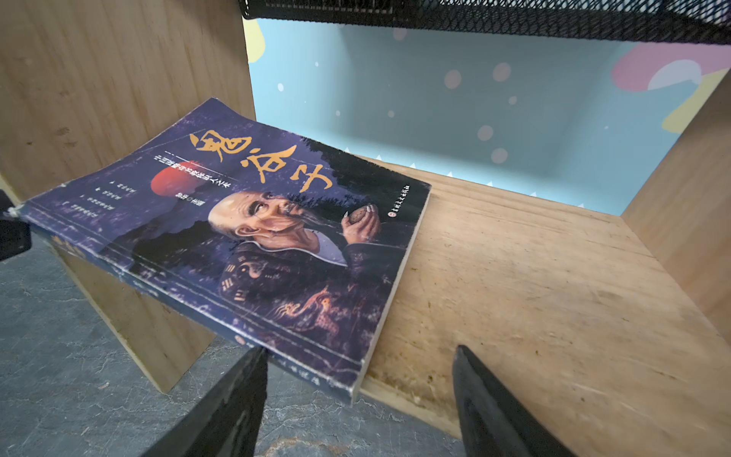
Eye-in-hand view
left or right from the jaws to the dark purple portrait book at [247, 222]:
Left.
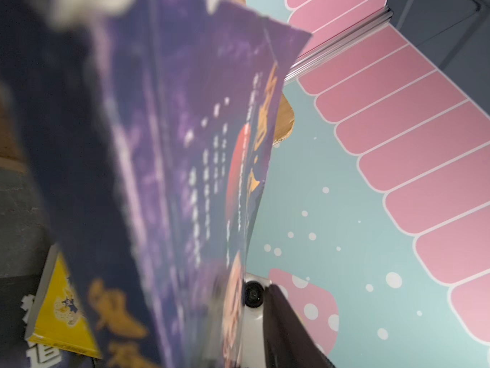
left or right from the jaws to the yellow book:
Left.
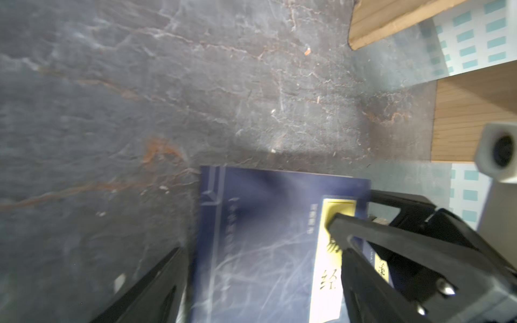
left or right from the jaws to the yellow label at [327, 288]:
Right.
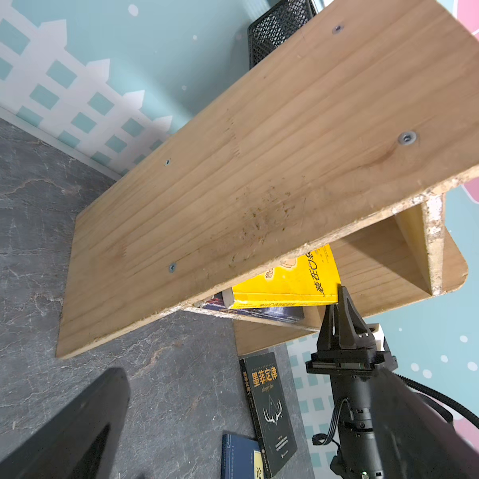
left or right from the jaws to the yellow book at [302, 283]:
Right.
